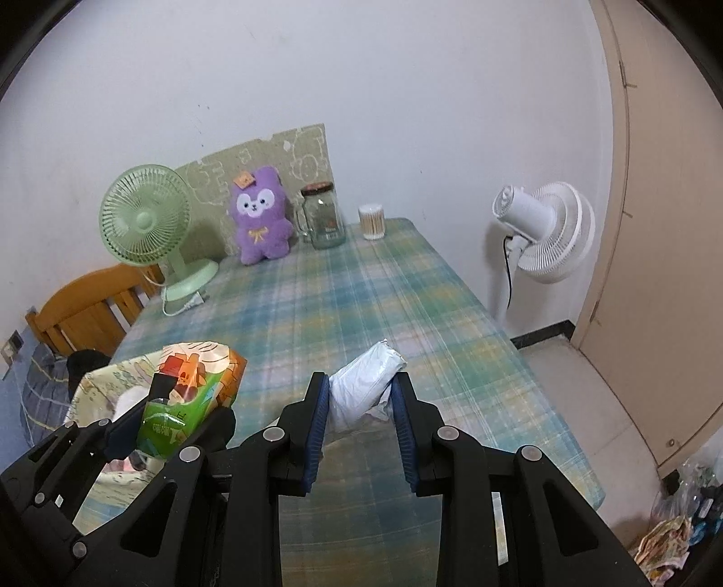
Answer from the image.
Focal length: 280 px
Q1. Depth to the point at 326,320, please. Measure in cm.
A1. 40.7 cm

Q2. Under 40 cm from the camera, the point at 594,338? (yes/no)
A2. No

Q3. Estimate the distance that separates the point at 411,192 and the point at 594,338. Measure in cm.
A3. 109.4 cm

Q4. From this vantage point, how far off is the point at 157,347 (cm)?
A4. 41.9 cm

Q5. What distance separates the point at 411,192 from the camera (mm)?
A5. 681 mm

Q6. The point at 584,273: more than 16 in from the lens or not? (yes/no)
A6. Yes

